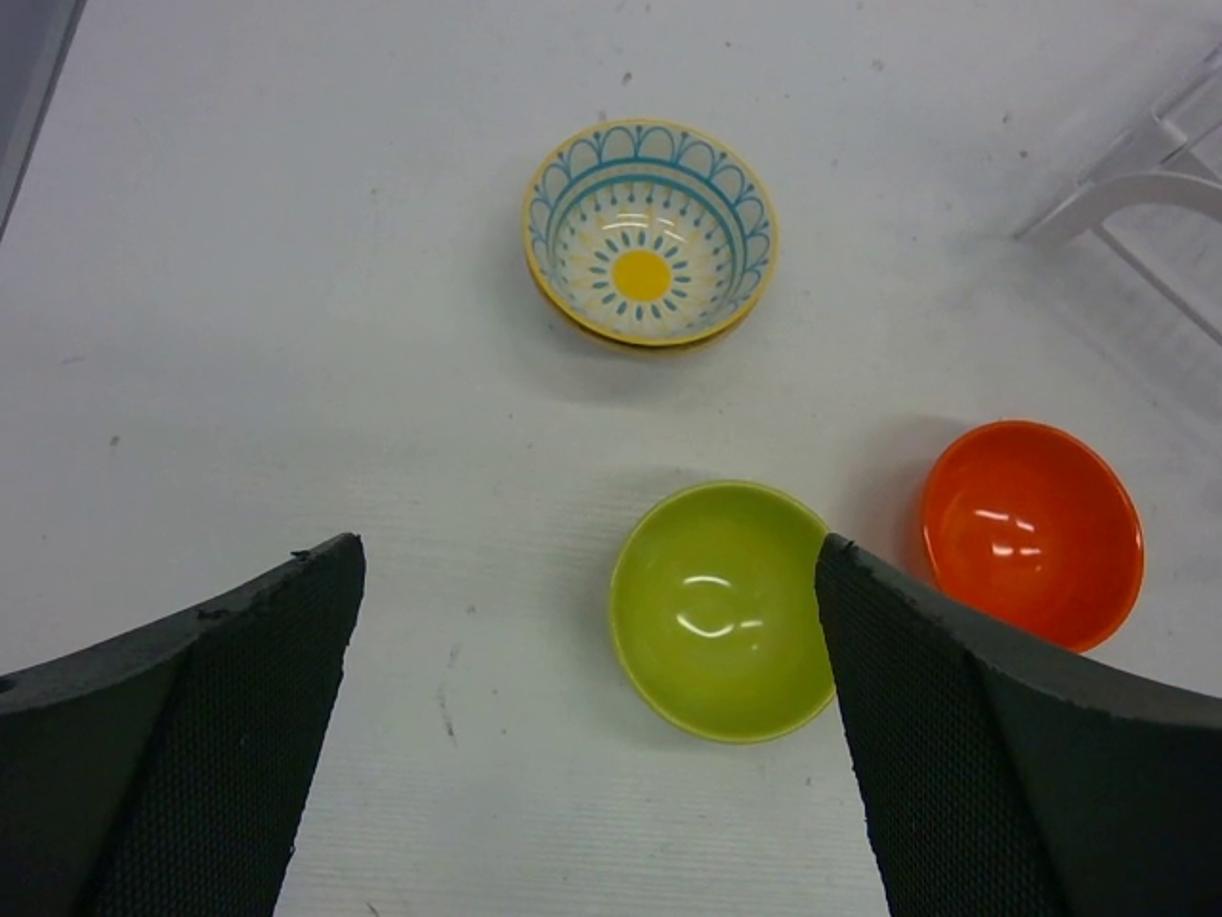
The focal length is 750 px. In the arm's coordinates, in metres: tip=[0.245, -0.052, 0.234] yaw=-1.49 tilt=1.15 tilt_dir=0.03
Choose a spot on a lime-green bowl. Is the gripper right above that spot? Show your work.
Lime-green bowl: at (715, 612)
Spot straight below the gripper: (549, 652)
Error right in the image ≈ 0.078 m
Error up in the image ≈ 0.019 m
Image right, in the arm's axes = (cos(yaw), sin(yaw)) = (cos(-1.49), sin(-1.49)) = (0.081, -0.997)
Image up, in the arm's axes = (-sin(yaw), cos(yaw)) = (0.997, 0.081)
Move = error right · image right + error up · image up = 0.078 · (0.081, -0.997) + 0.019 · (0.997, 0.081) = (0.025, -0.076) m
Goal = tip + move = (0.245, -0.052) + (0.025, -0.076) = (0.270, -0.128) m
Distance to move = √(0.025² + (-0.076)²) = 0.080 m
Lined up (within 0.02 m)? 0.080 ≥ 0.02, so no
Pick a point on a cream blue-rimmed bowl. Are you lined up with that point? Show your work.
Cream blue-rimmed bowl: at (646, 220)
Spot straight below the gripper: (549, 652)
Error right in the image ≈ 0.044 m
Error up in the image ≈ 0.223 m
Image right, in the arm's axes = (cos(yaw), sin(yaw)) = (cos(-1.49), sin(-1.49)) = (0.081, -0.997)
Image up, in the arm's axes = (-sin(yaw), cos(yaw)) = (0.997, 0.081)
Move = error right · image right + error up · image up = 0.044 · (0.081, -0.997) + 0.223 · (0.997, 0.081) = (0.226, -0.026) m
Goal = tip + move = (0.245, -0.052) + (0.226, -0.026) = (0.471, -0.078) m
Distance to move = √(0.226² + (-0.026)²) = 0.227 m
Lined up (within 0.02 m)? 0.227 ≥ 0.02, so no
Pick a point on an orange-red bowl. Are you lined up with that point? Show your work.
Orange-red bowl: at (1028, 520)
Spot straight below the gripper: (549, 652)
Error right in the image ≈ 0.243 m
Error up in the image ≈ 0.066 m
Image right, in the arm's axes = (cos(yaw), sin(yaw)) = (cos(-1.49), sin(-1.49)) = (0.081, -0.997)
Image up, in the arm's axes = (-sin(yaw), cos(yaw)) = (0.997, 0.081)
Move = error right · image right + error up · image up = 0.243 · (0.081, -0.997) + 0.066 · (0.997, 0.081) = (0.085, -0.237) m
Goal = tip + move = (0.245, -0.052) + (0.085, -0.237) = (0.330, -0.289) m
Distance to move = √(0.085² + (-0.237)²) = 0.252 m
Lined up (within 0.02 m)? 0.252 ≥ 0.02, so no
